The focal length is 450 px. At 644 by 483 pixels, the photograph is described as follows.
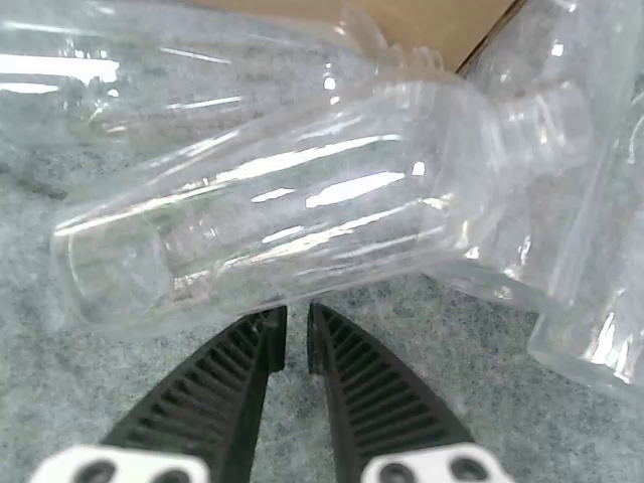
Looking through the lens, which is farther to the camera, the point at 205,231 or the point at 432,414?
the point at 205,231

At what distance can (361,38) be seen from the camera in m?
0.138

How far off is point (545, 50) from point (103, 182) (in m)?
0.150

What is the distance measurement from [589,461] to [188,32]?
0.182m

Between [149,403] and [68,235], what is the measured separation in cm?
6.5

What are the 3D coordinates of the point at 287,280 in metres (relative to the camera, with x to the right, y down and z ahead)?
(-0.012, 0.011, 0.127)

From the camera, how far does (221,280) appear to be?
0.130 m

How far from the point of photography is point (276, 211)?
12.2 centimetres

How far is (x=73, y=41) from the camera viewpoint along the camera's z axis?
13.7 centimetres

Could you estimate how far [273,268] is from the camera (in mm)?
127

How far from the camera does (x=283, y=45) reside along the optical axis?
142 millimetres

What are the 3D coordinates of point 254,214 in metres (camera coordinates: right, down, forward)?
(-0.021, -0.007, 0.122)

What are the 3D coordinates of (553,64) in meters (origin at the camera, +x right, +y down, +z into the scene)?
(0.075, -0.060, 0.154)

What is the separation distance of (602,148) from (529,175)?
0.119 feet

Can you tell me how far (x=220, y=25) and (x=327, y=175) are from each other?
0.063 metres

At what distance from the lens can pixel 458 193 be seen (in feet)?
0.415

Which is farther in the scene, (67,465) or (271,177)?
(271,177)

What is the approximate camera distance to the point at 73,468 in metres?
0.070

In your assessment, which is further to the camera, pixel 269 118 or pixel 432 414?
pixel 269 118

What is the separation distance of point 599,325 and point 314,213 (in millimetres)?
100

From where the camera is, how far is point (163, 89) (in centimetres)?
13.9
